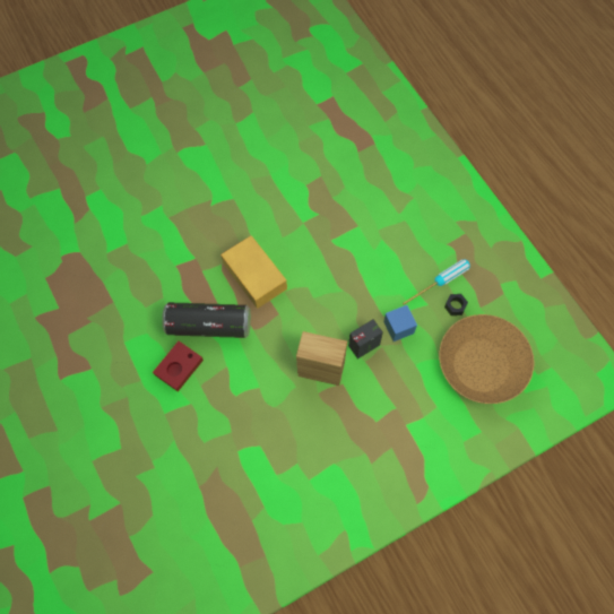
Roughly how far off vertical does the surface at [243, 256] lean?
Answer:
90°.
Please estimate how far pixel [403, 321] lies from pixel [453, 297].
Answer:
0.104 m.
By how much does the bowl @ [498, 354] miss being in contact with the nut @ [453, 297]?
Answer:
0.026 m.
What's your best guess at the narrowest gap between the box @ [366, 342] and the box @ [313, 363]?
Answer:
0.020 m.
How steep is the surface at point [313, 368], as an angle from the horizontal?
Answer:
90°.
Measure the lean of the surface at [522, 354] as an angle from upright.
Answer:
37°.
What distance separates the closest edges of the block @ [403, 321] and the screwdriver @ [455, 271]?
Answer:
0.012 m.
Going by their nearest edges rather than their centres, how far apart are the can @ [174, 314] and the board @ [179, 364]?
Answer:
0.008 m.
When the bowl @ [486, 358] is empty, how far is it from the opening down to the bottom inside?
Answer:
0.036 m.
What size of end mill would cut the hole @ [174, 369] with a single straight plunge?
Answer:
0.024 m.
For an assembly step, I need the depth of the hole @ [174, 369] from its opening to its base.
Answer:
0.010 m.
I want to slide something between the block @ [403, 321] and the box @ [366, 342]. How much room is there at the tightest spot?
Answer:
0.022 m.
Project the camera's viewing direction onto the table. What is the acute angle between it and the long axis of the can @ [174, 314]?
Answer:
85°.
